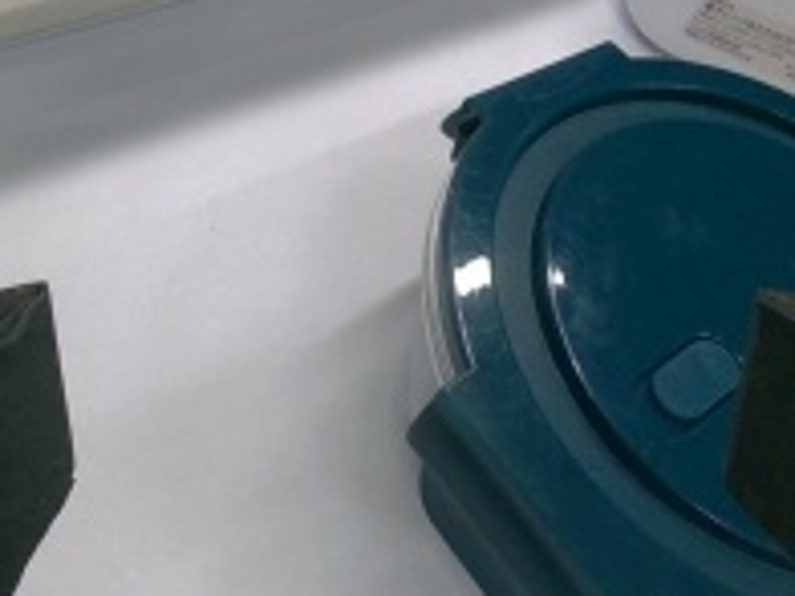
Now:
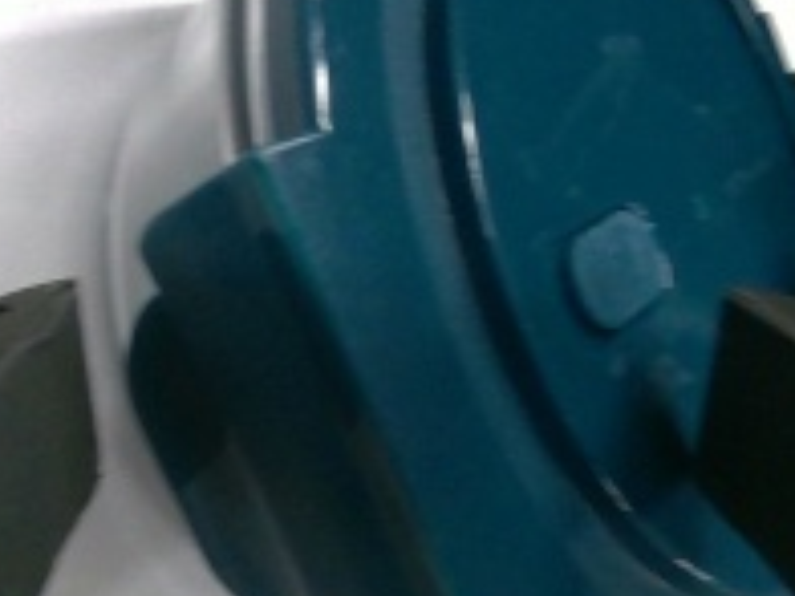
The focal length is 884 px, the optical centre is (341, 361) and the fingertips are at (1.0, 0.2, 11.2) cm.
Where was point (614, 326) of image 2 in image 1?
[695, 417]
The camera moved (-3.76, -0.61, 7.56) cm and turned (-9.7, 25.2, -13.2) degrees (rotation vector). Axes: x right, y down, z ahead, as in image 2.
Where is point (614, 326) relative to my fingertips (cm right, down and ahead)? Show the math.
Match in image 1: (695, 417)
Lens distortion: small
With the camera's turn undone = (695, 417) rotated by (9.7, -25.2, 13.2) degrees = (288, 298)
Disparity in x = 288 − 614 = -326 px
Pixels from centre = 288 − 341 = -53 px
Depth = (focal length × move right − pixels from centre × move ahead) / disparity = (884 × (-3.76) − (-53) × 7.56) / (-326) = (-3323.84 − (-400.68)) / (-326) = -2923.16 / (-326) = 9.0 cm
Right of the camera = (x − centre x) × depth / focal length = (614 − 341) × 9.0 / 884 = 2.8 cm
Down from the camera = (y − centre y) × depth / focal length = (326 − 361) × 9.0 / 884 = -0.4 cm
Offset = (right, down, depth) − fingertips = (2.8, -0.4, 9.0) − (1.0, 0.2, 11.2) = (1.8, -0.6, -2.2) cm
Between the fingers? maybe
